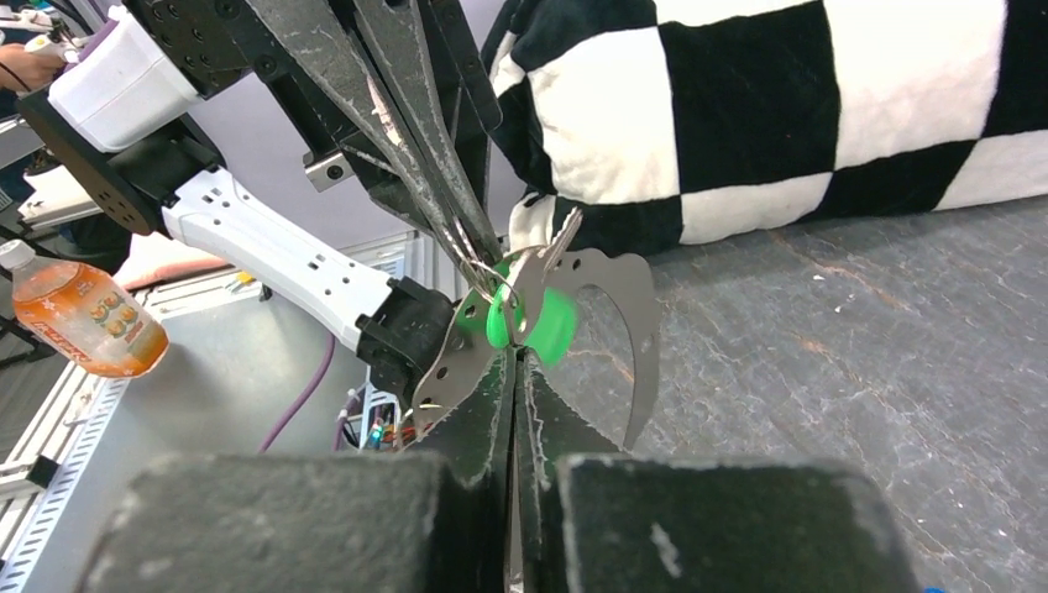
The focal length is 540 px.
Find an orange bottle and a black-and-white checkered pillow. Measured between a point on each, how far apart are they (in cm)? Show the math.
Orange bottle: at (74, 308), depth ≈ 60.7 cm
Black-and-white checkered pillow: at (714, 117), depth ≈ 49.6 cm
Difference in the image plane ≈ 71.6 cm
Depth difference = 60.7 − 49.6 = 11.1 cm
Straight-line distance = √(difference in the image plane² + depth difference²) = √(71.6² + 11.1²) = 72.5 cm
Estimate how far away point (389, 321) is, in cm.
45.7
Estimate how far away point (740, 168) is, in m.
0.515
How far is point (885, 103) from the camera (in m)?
0.488
